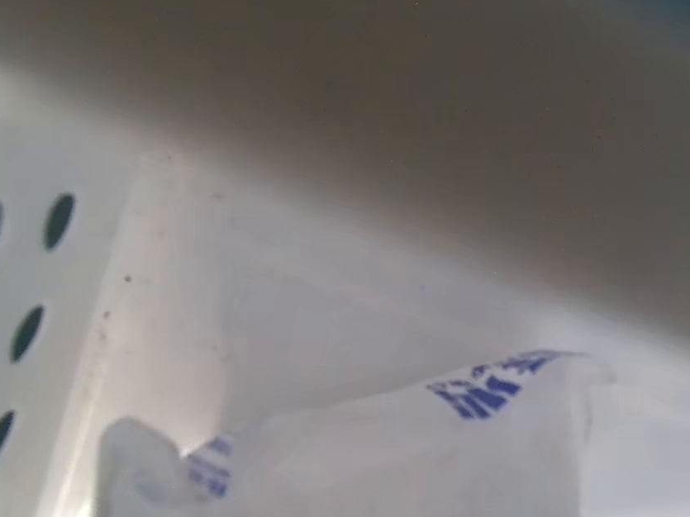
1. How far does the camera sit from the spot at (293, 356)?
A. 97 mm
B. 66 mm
A
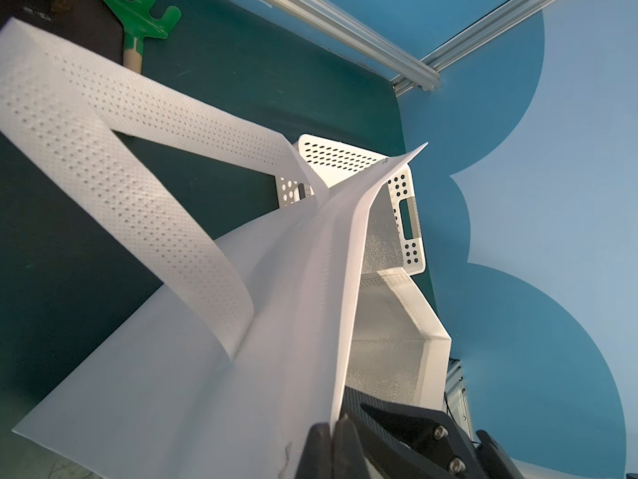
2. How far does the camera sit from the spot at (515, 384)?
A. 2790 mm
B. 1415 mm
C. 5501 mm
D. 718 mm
D
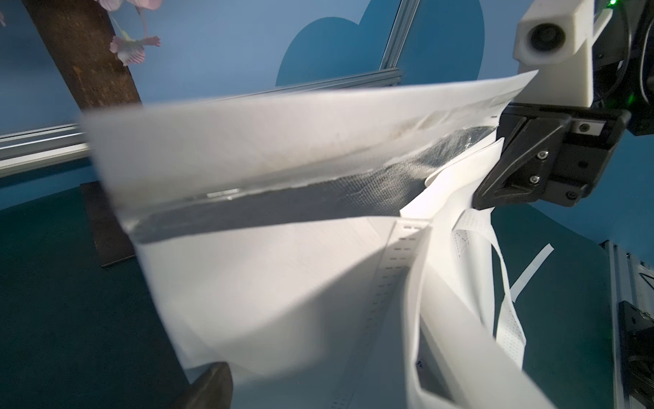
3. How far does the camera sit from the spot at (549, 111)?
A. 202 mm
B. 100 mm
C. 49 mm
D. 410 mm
A
